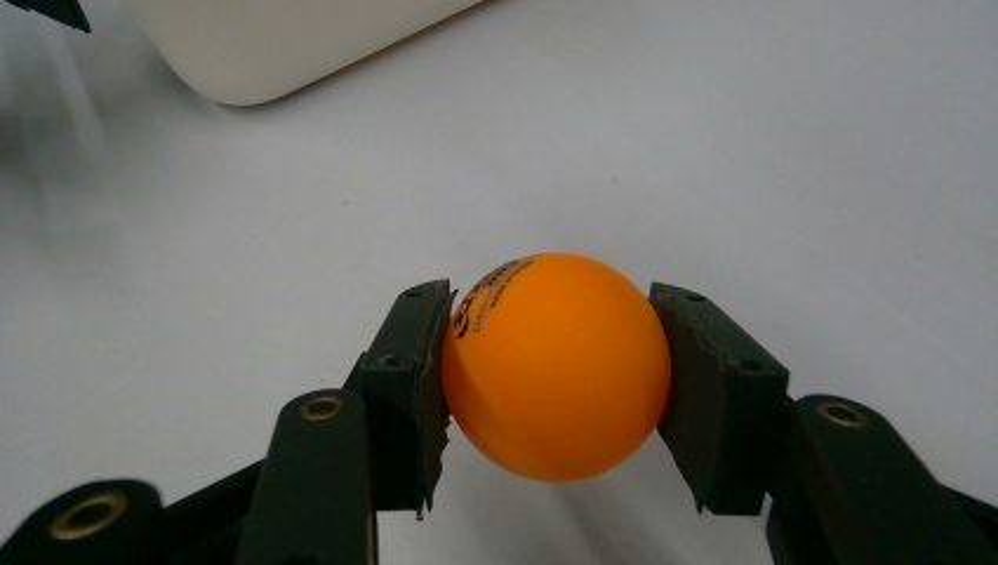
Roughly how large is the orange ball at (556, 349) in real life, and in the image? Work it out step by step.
Real size: about 3.6 cm
Opposite edges: (556, 253), (556, 479)
Apparent size = 479 - 253 = 226 px
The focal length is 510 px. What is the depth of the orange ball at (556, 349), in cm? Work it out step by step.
Depth = focal length * real size / apparent size = 510 * 3.6 / 226 = 8.1 cm
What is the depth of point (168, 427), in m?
0.16
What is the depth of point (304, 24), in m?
0.21
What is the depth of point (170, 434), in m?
0.16
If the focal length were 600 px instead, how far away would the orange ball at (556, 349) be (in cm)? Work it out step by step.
Depth = focal length * real size / apparent size = 600 * 3.6 / 226 = 9.6 cm
